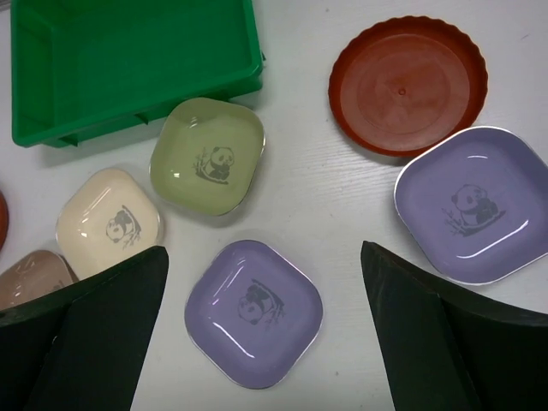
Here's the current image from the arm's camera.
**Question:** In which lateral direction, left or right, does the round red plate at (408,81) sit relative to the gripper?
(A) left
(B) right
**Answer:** (B)

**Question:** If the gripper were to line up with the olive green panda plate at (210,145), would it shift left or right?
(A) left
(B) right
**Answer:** (A)

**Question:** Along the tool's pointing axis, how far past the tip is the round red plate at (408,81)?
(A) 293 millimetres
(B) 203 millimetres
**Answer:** (A)

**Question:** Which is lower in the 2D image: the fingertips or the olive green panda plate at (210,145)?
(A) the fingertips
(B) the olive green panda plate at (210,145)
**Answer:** (A)

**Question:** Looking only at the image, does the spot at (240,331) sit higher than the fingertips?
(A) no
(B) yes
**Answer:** (A)

